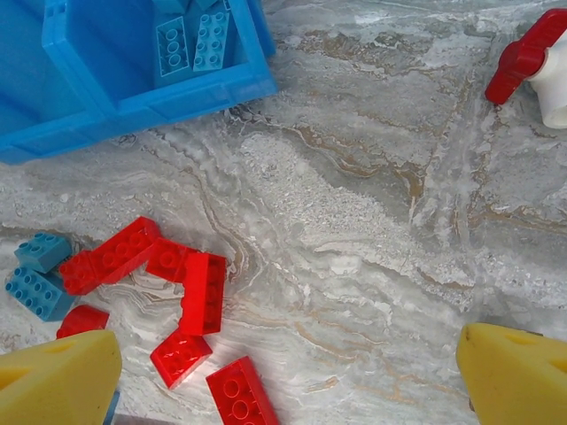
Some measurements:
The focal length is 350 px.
Suppose the small blue brick at <46, 250> stays put and the light blue brick at <217, 31> gets nudged toward it. Seen from the camera, does the light blue brick at <217, 31> slide left or right?
Answer:
left
If the camera were centred on the light blue brick at <217, 31> and should pan to centre the small blue brick at <46, 250>, which pan direction would be an error, right or left?
Answer:
right
Compared with the left side of the image, does the right side show less or more of the blue tray at <85, 80>?
Answer:
less
